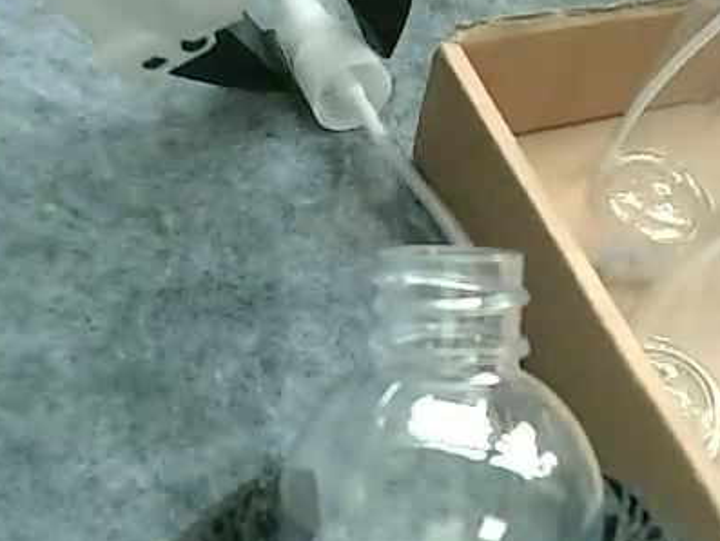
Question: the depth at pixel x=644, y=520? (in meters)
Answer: 0.107 meters.

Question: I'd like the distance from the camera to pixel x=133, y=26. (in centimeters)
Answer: 17.9 centimeters.

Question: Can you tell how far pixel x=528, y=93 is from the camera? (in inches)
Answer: 9.1 inches.

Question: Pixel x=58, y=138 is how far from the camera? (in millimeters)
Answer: 220 millimeters.

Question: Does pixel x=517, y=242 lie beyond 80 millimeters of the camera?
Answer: Yep.

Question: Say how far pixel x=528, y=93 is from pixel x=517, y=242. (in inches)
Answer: 2.5 inches.

